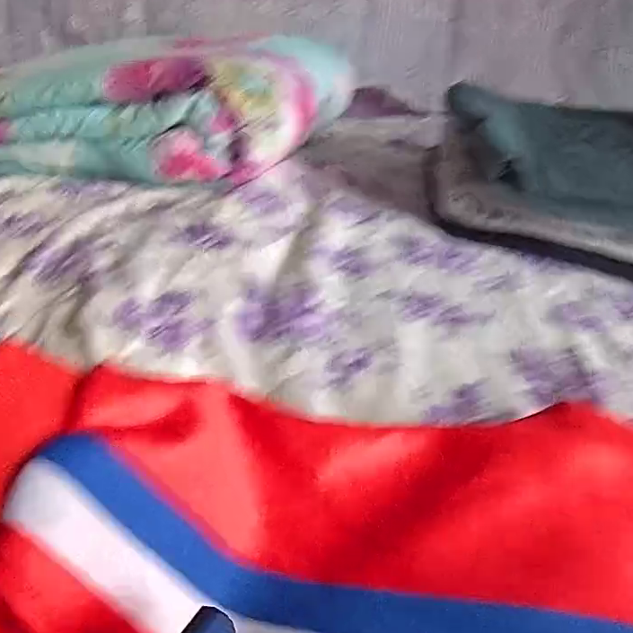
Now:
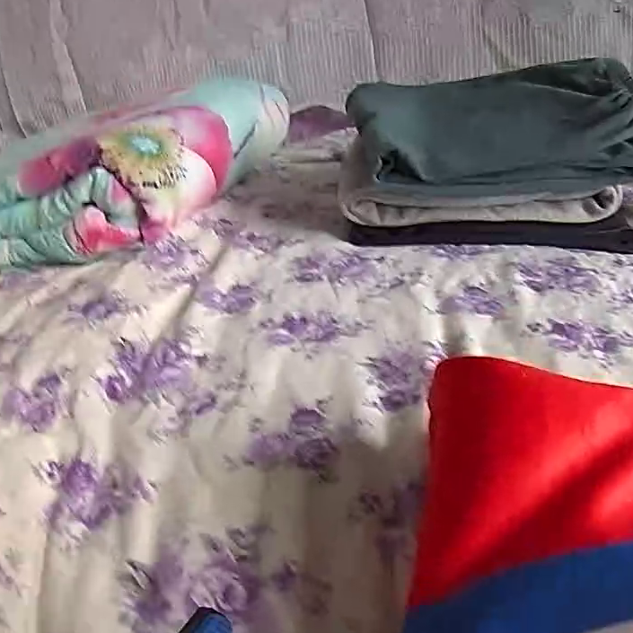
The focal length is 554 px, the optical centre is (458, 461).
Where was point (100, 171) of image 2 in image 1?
[205, 96]
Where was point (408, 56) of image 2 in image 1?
[482, 62]
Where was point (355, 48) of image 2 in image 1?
[433, 41]
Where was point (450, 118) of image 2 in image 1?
[546, 139]
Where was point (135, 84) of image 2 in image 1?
[201, 20]
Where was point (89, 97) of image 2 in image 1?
[149, 21]
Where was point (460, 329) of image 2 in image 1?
[576, 341]
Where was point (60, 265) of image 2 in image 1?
[130, 182]
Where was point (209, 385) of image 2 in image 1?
[357, 343]
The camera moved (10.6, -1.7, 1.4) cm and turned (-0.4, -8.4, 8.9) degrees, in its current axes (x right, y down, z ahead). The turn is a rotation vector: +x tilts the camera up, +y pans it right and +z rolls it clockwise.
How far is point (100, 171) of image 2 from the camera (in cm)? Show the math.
Match in image 1: (205, 96)
Lens distortion: too large to triangulate
Depth by eye ≈ 33.6 cm
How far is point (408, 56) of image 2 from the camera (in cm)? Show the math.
Match in image 1: (482, 62)
Lens distortion: too large to triangulate
Depth by eye ≈ 61.6 cm
